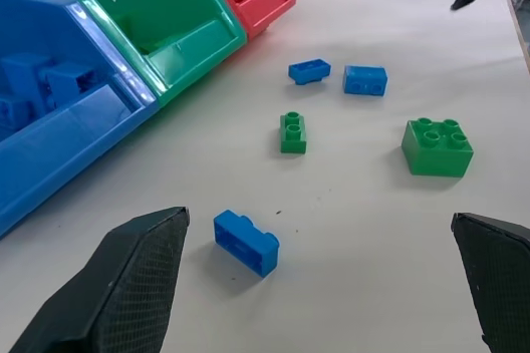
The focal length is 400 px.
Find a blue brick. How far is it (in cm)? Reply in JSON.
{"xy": [245, 242], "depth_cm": 16.4}
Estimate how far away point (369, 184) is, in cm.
22.0
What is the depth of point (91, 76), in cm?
20.2
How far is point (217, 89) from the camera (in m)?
0.29
